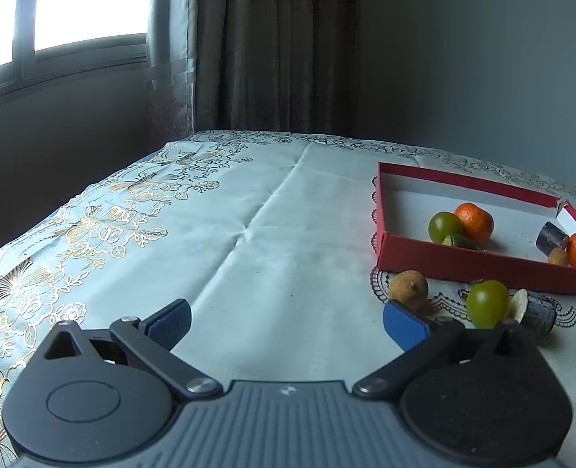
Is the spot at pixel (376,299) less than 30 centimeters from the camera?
Yes
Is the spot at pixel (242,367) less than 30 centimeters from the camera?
Yes
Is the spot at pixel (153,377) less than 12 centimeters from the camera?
Yes
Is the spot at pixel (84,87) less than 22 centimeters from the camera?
No
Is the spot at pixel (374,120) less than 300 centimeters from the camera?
Yes
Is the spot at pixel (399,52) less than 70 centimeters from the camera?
No
